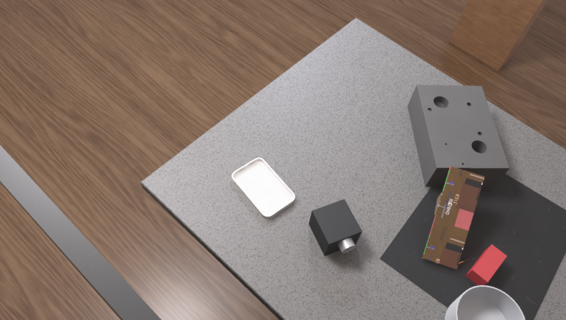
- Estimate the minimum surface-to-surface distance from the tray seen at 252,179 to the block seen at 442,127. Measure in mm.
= 281
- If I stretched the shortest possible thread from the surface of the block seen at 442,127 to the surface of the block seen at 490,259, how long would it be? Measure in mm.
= 145
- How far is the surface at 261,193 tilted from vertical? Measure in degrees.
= 90
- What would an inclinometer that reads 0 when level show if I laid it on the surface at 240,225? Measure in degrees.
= 0
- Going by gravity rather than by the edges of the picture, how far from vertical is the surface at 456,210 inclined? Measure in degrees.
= 61
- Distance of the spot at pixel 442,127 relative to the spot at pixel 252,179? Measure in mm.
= 415
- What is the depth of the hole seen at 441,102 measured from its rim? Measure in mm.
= 19
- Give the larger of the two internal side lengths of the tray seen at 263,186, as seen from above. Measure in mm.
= 122
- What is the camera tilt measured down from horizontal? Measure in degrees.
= 57
